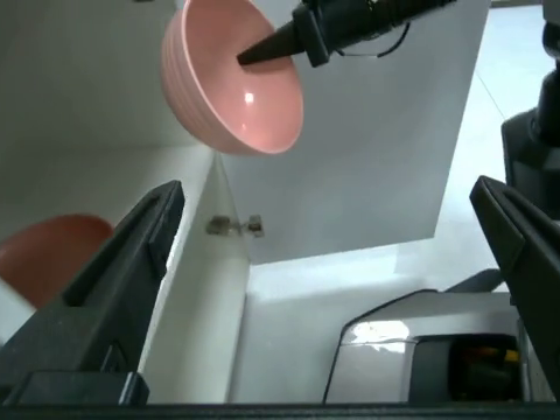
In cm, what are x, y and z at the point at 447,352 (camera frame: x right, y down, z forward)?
(22.4, 19.1, 49.1)

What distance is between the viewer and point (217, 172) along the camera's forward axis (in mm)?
614

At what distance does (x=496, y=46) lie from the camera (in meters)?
1.586

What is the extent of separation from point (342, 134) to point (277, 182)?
5.28 inches

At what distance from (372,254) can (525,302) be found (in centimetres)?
82.9

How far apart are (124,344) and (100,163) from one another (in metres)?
0.563

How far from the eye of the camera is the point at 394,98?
1.818 feet

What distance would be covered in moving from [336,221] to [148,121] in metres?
0.362

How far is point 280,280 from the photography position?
2.888ft

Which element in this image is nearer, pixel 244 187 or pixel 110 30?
pixel 110 30

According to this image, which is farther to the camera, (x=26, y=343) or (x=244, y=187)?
(x=244, y=187)

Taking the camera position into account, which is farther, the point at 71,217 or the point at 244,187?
the point at 244,187

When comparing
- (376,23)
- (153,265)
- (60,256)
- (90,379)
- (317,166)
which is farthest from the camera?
(317,166)

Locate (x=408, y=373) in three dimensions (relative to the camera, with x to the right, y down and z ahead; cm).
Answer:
(16.6, 21.0, 47.3)

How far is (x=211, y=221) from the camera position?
69.6cm

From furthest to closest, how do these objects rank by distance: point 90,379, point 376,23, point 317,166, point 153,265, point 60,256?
1. point 317,166
2. point 60,256
3. point 376,23
4. point 153,265
5. point 90,379

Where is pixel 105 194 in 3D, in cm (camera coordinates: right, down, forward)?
(-23.6, -2.1, 53.4)

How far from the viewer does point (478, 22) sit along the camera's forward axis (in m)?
0.491

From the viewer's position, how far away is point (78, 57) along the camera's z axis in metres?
0.508

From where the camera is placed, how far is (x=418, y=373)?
474mm

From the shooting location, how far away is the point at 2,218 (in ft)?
1.712

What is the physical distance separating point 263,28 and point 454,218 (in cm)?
77.4

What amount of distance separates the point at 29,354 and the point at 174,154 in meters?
0.538
